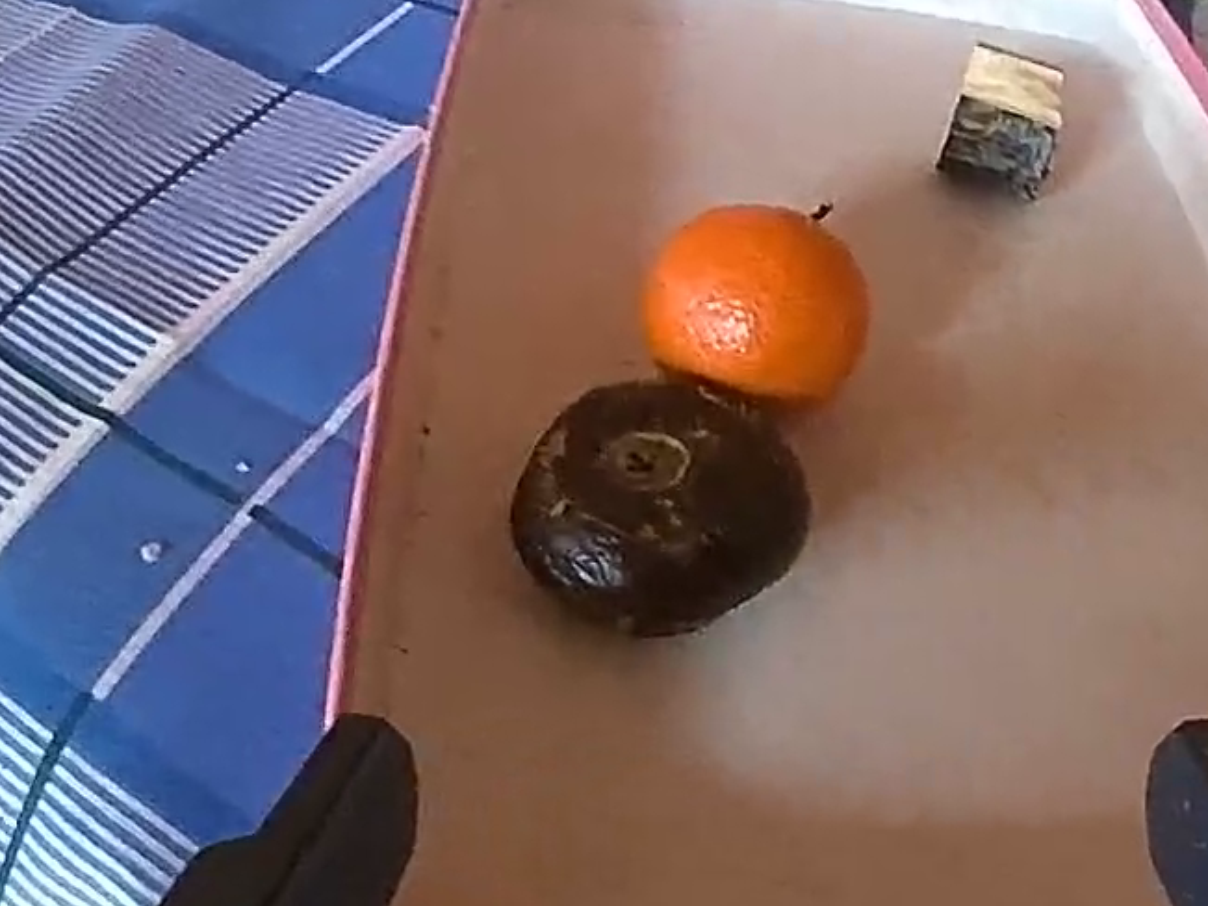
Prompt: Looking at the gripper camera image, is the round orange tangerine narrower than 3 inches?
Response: yes

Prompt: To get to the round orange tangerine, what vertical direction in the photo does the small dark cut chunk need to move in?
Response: down

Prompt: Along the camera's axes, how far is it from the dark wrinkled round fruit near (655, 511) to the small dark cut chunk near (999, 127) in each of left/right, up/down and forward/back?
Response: 3 inches to the right, 3 inches up, 3 inches forward

